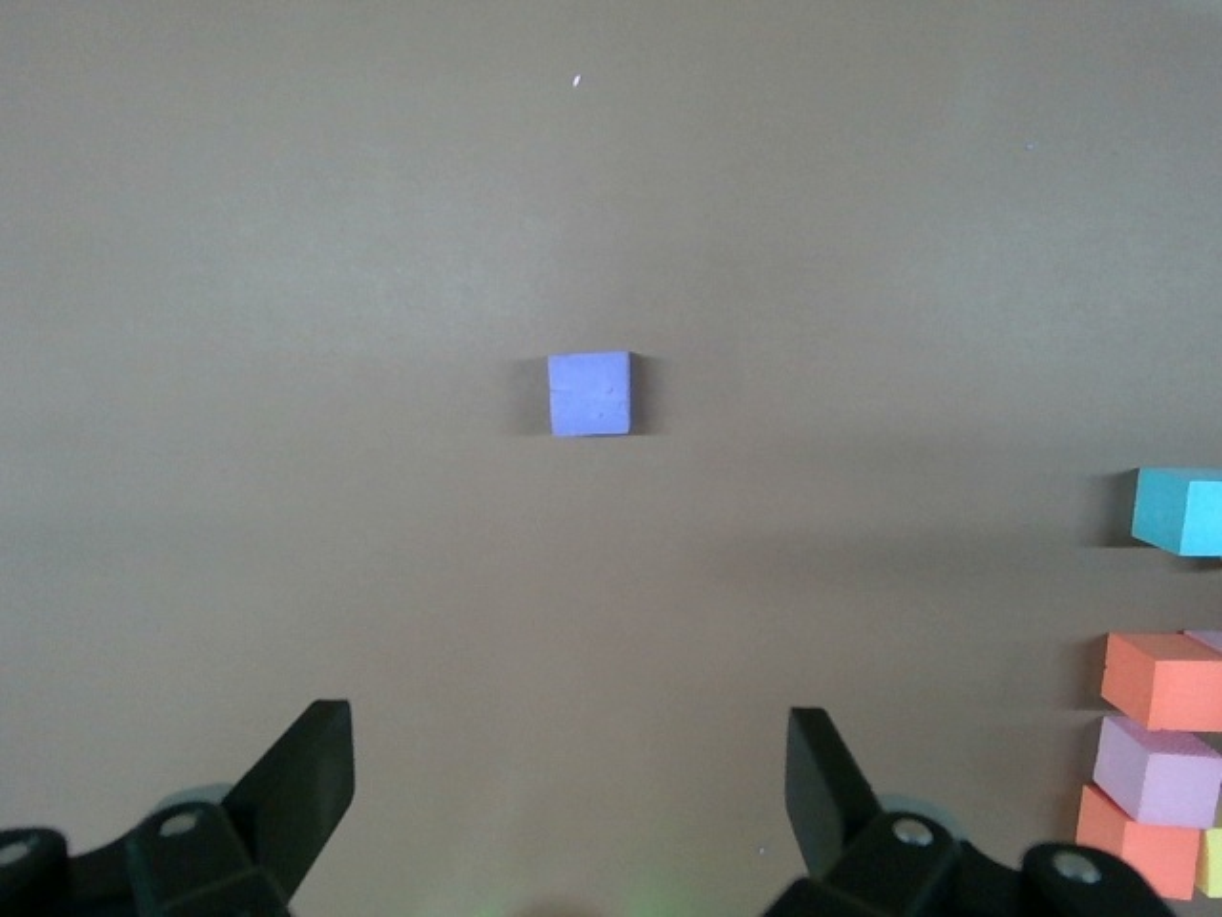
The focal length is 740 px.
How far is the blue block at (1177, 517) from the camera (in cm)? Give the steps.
Actual size ≈ 6.6 cm
Edge pixels: (1177, 469), (1177, 553)
Size in pixels = 553 - 469 = 84 px
Distance = focal length × actual size / size in pixels = 740 × 6.6 / 84 = 58.1 cm
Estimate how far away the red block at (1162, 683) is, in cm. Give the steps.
Actual size ≈ 7.9 cm
Edge pixels: (1161, 728), (1164, 634)
Size in pixels = √((1164 - 1161)² + (728 - 634)²) = 94 px
Distance = focal length × actual size / size in pixels = 740 × 7.9 / 94 = 62.2 cm
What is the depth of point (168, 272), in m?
0.618
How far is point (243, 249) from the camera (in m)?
0.613
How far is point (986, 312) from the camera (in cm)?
59.6
